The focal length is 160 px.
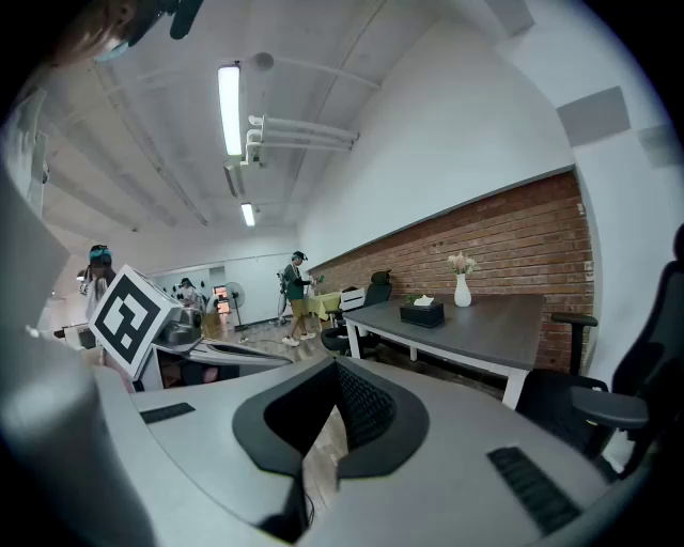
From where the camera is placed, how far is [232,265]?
4.230m

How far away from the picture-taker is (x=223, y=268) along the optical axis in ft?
13.797

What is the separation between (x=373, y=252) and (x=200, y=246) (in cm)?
494.9

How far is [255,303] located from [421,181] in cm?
480.8

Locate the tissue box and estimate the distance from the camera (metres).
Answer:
[424, 313], 0.716 metres

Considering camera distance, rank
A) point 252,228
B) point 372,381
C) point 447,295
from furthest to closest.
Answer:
point 252,228, point 447,295, point 372,381

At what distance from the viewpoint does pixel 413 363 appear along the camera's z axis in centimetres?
152.9

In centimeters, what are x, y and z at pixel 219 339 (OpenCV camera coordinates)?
(-289.1, 148.1, 322.9)

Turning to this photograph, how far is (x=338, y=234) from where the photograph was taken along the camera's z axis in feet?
8.693

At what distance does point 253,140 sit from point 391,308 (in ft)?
7.624

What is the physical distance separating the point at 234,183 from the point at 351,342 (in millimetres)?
2812

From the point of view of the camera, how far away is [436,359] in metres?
1.373

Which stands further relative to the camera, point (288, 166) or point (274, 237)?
point (274, 237)

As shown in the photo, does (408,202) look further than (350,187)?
No

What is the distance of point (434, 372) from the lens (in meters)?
1.291

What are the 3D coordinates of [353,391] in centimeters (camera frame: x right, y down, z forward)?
(0.8, 6.8, 8.4)

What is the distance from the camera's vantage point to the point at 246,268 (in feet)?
14.334

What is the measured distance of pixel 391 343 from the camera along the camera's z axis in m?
2.008
